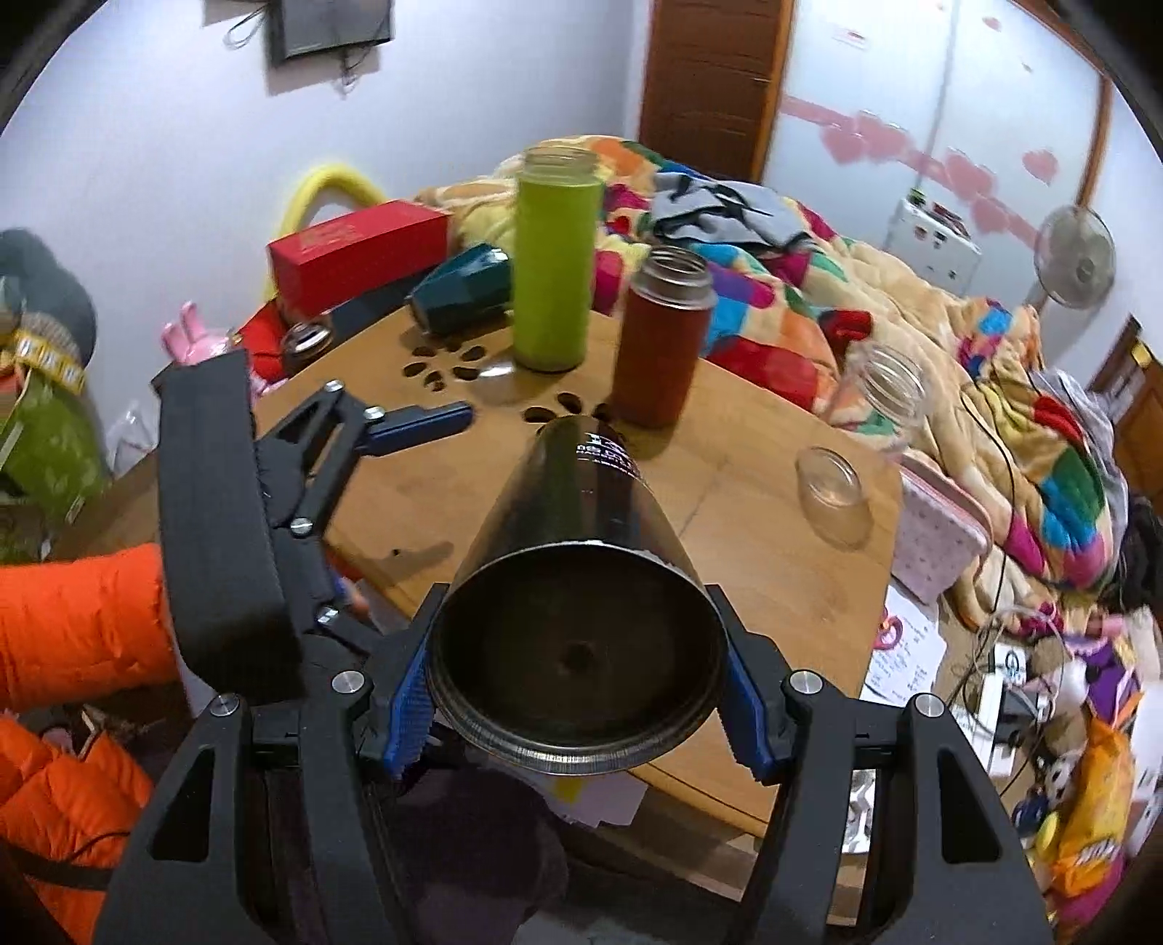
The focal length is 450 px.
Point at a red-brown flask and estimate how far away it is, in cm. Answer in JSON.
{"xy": [658, 335], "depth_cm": 27.6}
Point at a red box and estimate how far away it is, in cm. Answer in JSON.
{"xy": [356, 251], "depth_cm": 53.9}
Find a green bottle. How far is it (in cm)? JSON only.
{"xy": [554, 262], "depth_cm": 29.7}
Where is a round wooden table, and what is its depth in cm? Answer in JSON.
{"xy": [727, 466], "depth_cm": 32.5}
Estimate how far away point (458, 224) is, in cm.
64.7
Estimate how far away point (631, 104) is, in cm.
207.6
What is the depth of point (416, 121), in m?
1.158
